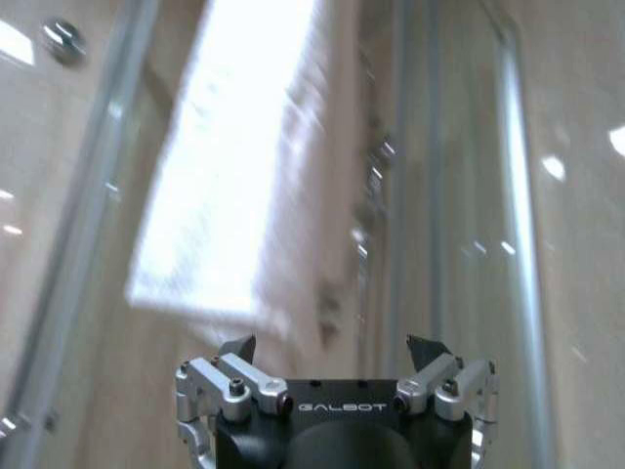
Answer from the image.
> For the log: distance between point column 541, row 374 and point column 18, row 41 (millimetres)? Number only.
1140
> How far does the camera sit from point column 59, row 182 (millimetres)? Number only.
607
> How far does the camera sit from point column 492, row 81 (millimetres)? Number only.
870
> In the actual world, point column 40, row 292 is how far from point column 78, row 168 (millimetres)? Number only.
182
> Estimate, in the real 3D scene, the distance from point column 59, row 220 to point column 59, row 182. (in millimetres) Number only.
55
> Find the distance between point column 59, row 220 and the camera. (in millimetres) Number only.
604
